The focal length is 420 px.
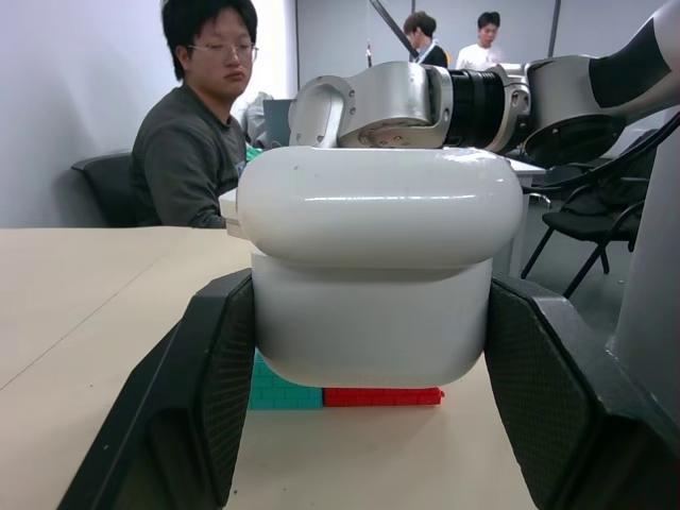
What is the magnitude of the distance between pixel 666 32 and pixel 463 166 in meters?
0.273

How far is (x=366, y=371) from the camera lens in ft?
0.293

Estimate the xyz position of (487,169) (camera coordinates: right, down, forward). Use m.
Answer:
(0.029, -0.017, 0.079)

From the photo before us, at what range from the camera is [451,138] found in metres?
0.289

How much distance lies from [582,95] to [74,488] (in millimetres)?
336

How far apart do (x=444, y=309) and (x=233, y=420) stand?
0.151ft

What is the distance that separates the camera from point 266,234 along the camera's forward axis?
3.08 inches

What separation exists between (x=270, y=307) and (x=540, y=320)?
5.2 centimetres

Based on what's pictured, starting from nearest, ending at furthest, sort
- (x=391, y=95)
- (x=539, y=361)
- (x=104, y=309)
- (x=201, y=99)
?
(x=539, y=361) → (x=391, y=95) → (x=104, y=309) → (x=201, y=99)

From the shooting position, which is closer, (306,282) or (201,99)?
(306,282)

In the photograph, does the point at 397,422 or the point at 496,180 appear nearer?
the point at 496,180

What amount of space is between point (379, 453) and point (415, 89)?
242mm

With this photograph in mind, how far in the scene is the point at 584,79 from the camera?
280mm

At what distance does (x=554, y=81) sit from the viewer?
11.20 inches

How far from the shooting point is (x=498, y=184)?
0.256ft

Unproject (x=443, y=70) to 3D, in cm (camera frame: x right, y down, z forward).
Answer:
(7.0, -12.6, 27.3)

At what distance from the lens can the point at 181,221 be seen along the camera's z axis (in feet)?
2.808

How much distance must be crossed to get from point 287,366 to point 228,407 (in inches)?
0.82

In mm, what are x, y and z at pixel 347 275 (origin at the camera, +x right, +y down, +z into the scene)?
(2, 3, 83)

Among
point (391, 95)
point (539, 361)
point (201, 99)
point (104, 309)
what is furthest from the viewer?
point (201, 99)

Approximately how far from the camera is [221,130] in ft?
3.172

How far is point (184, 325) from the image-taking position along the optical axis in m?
0.072
